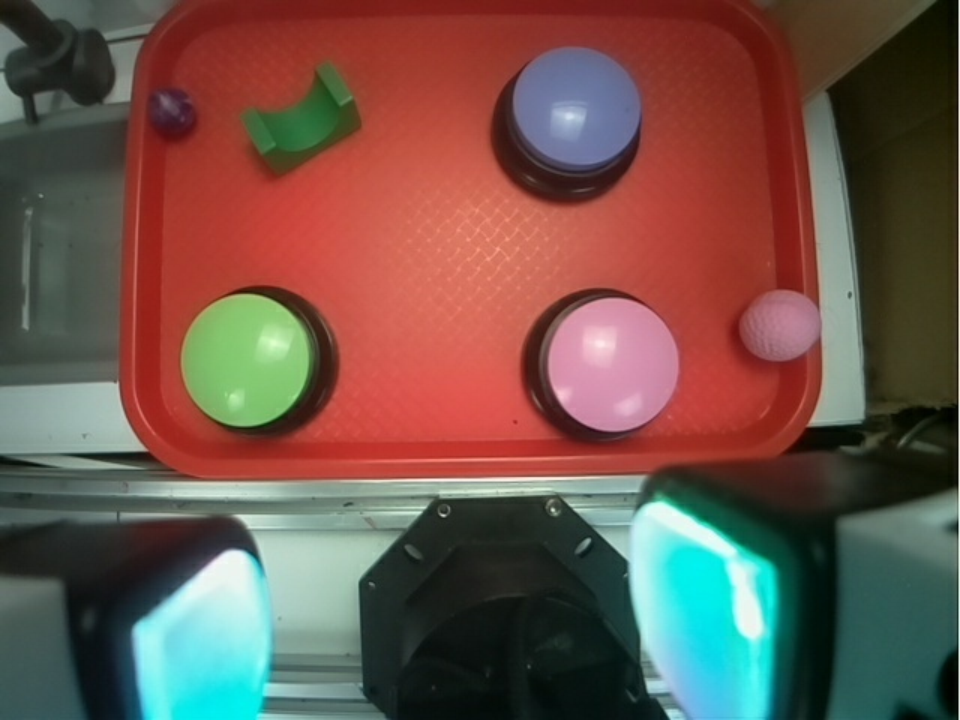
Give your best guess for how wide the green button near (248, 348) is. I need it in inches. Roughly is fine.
~3 inches
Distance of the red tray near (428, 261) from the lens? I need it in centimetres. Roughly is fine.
~29 centimetres
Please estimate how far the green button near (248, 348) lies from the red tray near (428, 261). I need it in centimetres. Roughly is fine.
~11 centimetres
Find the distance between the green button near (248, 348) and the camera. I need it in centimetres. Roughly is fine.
~25 centimetres
